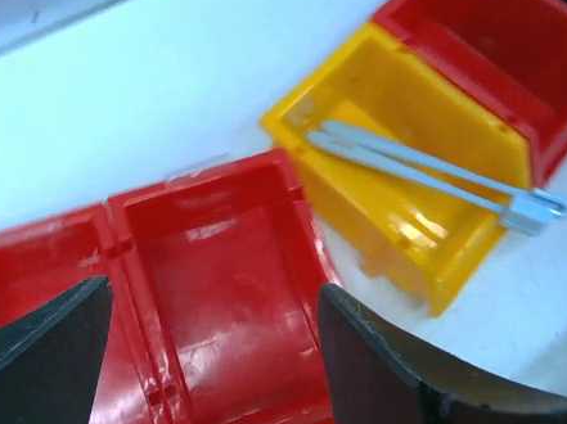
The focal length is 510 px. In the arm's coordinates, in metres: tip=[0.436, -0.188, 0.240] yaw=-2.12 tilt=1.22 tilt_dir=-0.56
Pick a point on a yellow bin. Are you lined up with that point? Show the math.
Yellow bin: at (450, 125)
Spot straight below the gripper: (208, 362)
Error right in the picture ≈ 0.171 m
Error up in the picture ≈ 0.165 m
Picture right, in the arm's axes = (cos(yaw), sin(yaw)) = (cos(-2.12), sin(-2.12)) = (-0.522, -0.853)
Picture up, in the arm's axes = (-sin(yaw), cos(yaw)) = (0.853, -0.522)
Move = error right × picture right + error up × picture up = 0.171 × (-0.522, -0.853) + 0.165 × (0.853, -0.522) = (0.051, -0.232) m
Goal = tip + move = (0.436, -0.188) + (0.051, -0.232) = (0.487, -0.420) m
Distance to move = √(0.051² + (-0.232)²) = 0.238 m
Lined up (within 0.02 m)? 0.238 ≥ 0.02, so no
